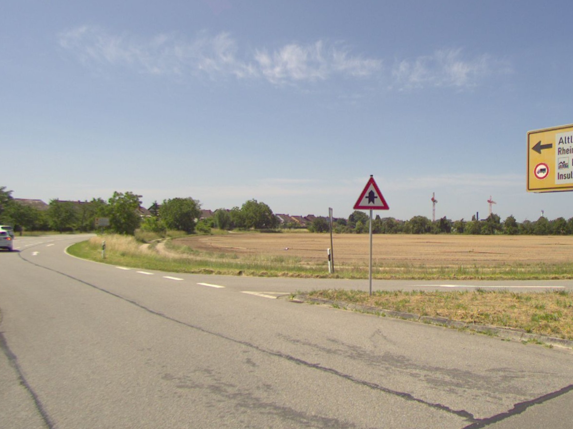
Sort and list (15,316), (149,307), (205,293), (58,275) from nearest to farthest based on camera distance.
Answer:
(15,316)
(149,307)
(205,293)
(58,275)

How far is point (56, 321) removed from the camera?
8755 mm

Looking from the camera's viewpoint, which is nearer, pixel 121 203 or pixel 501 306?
pixel 501 306

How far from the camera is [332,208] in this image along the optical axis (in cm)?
1905

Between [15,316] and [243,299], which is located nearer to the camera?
[15,316]

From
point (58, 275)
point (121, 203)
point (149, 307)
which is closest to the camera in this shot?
point (149, 307)

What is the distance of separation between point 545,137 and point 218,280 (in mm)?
11154

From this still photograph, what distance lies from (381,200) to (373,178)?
21.2 inches

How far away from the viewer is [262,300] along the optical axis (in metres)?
11.3

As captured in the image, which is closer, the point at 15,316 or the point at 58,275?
the point at 15,316

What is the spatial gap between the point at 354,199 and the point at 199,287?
5884 millimetres

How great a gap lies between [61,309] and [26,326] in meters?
1.75

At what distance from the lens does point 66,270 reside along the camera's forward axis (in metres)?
20.6

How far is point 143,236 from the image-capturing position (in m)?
81.1

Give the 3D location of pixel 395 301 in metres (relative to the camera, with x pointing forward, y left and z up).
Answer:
(9.67, -2.26, -1.74)

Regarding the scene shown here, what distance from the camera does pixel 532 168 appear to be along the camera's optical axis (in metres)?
9.61

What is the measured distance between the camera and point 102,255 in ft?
106

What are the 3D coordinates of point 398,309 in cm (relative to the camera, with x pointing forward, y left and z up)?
(909, -218, -178)

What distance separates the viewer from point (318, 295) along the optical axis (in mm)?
11300

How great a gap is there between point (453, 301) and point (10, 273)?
53.3ft

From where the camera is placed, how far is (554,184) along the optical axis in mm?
9188

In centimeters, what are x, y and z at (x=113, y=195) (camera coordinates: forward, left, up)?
(6871, 2311, 245)

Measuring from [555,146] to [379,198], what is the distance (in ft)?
12.4
